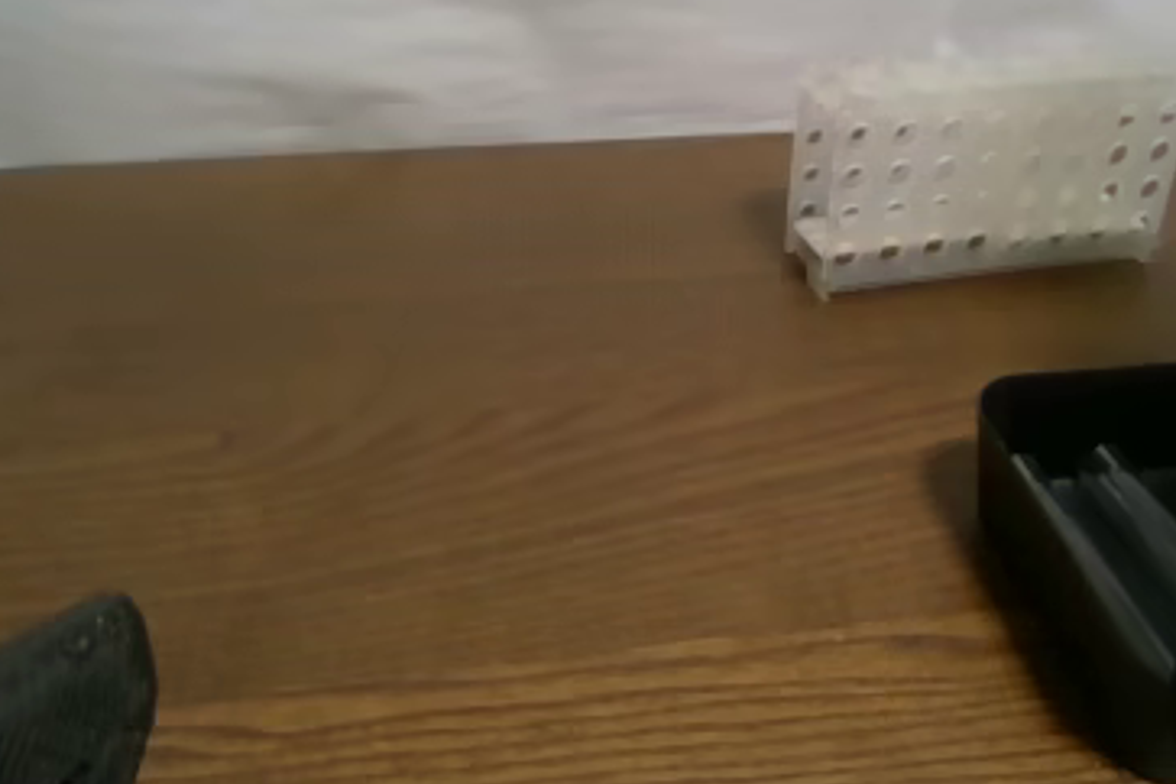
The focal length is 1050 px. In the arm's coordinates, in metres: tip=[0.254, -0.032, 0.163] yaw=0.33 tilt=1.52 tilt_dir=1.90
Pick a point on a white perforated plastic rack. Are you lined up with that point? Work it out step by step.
White perforated plastic rack: at (976, 170)
Spot straight below the gripper: below the image
Gap right in the image ≈ 0.135 m
Gap up in the image ≈ 0.372 m
Image right, in the arm's axes = (cos(yaw), sin(yaw)) = (cos(0.33), sin(0.33)) = (0.946, 0.324)
Image up, in the arm's axes = (-sin(yaw), cos(yaw)) = (-0.324, 0.946)
Move = gap right * image right + gap up * image up = 0.135 * (0.946, 0.324) + 0.372 * (-0.324, 0.946) = (0.007, 0.396) m
Goal = tip + move = (0.254, -0.032) + (0.007, 0.396) = (0.261, 0.364) m
Distance to move = sqrt(0.007^2 + 0.396^2) = 0.396 m
Lined up (within 0.02 m)? 0.396 >= 0.02, so no
